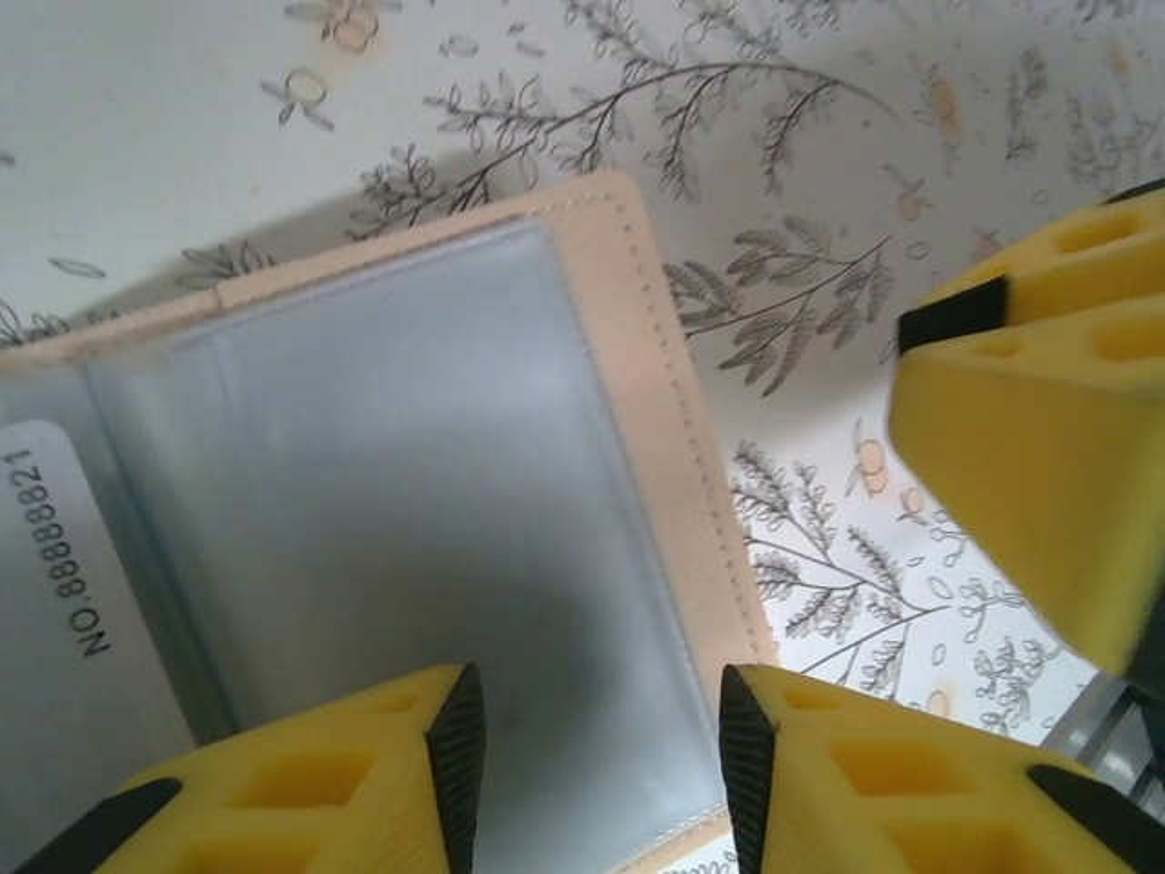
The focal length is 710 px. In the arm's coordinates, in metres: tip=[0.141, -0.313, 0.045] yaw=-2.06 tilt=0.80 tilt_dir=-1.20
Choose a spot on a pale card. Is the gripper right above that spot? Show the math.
Pale card: pixel (71, 603)
Where the gripper would land: (529, 672)
Offset right in the image ≈ -0.060 m
Offset up in the image ≈ 0.015 m
Image right, in the arm's axes = (cos(yaw), sin(yaw)) = (cos(-2.06), sin(-2.06)) = (-0.470, -0.883)
Image up, in the arm's axes = (-sin(yaw), cos(yaw)) = (0.883, -0.470)
Move = offset right × image right + offset up × image up = -0.060 × (-0.470, -0.883) + 0.015 × (0.883, -0.470) = (0.041, 0.046) m
Goal = tip + move = (0.141, -0.313) + (0.041, 0.046) = (0.182, -0.267) m
Length of the move = √(0.041² + 0.046²) = 0.062 m
Lined up (within 0.02 m)? 0.062 ≥ 0.02, so no
